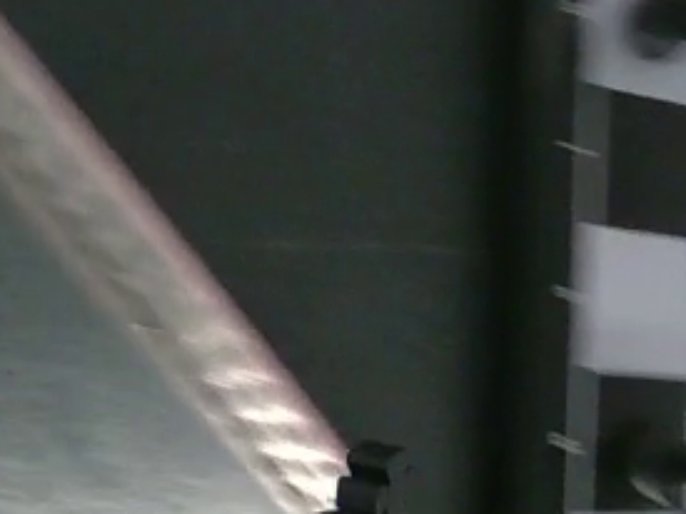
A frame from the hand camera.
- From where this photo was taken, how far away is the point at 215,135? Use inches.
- It's about 8.1 inches away.
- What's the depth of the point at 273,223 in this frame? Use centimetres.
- Roughly 20.7 centimetres.
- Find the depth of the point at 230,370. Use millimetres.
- It's roughly 164 millimetres from the lens.
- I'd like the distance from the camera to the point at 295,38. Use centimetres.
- The depth is 21.4 centimetres.
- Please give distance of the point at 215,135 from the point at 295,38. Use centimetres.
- They're about 2.8 centimetres apart.
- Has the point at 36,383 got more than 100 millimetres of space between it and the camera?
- yes
